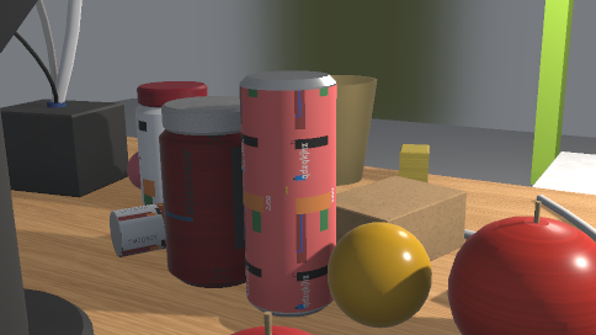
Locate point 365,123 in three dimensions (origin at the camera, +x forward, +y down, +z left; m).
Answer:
(0.622, -0.042, -0.064)

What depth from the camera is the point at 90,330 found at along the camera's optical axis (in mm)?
291

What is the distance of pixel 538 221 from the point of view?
0.30m

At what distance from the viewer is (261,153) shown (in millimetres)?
345

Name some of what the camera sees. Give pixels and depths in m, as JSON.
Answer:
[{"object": "can", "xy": [288, 189], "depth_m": 0.346}, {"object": "block", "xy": [414, 161], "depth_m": 0.621}, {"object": "ball", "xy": [379, 275], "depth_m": 0.328}]

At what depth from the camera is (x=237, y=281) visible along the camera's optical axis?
0.41 metres

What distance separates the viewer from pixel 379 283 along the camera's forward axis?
1.075 feet

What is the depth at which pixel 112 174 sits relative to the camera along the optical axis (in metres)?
0.64

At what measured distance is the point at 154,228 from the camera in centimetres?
45.4

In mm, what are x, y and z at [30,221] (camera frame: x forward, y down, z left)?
(539, 44, 220)

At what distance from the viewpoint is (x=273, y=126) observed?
339mm
